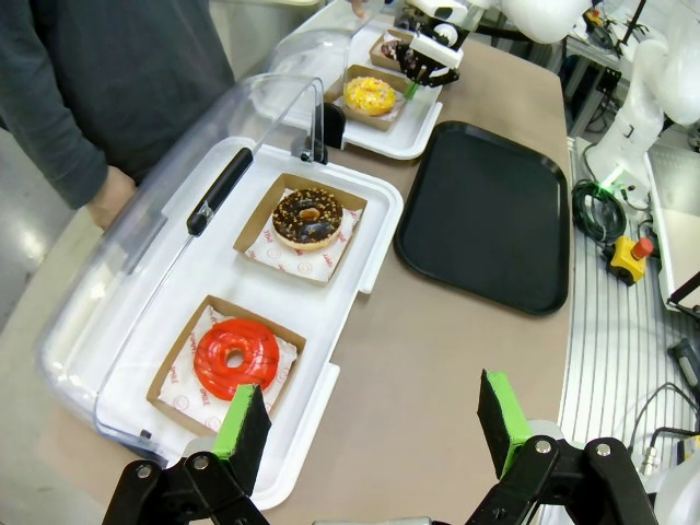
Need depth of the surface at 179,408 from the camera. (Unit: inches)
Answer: 15.7 inches
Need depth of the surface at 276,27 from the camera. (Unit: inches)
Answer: 49.3 inches
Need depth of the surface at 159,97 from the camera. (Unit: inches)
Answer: 20.7 inches
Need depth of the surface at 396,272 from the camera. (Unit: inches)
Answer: 20.4 inches
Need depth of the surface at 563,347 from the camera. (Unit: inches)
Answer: 18.9 inches
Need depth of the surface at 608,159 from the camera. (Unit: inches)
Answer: 31.6 inches
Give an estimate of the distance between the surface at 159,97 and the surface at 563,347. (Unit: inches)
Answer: 27.3 inches
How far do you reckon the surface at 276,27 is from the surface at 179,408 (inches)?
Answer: 53.0 inches
